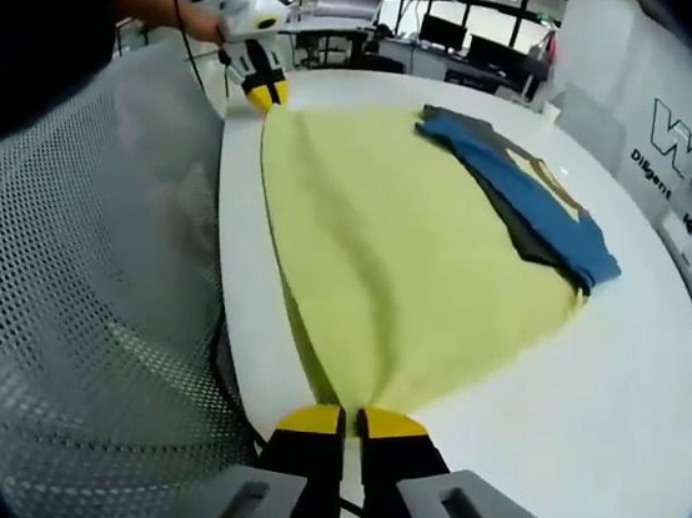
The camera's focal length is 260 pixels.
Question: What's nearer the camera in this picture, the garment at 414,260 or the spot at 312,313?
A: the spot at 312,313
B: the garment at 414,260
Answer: A

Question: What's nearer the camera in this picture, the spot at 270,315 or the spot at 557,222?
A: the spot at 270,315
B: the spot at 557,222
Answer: A

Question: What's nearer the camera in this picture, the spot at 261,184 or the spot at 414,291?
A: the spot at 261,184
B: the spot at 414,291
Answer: B

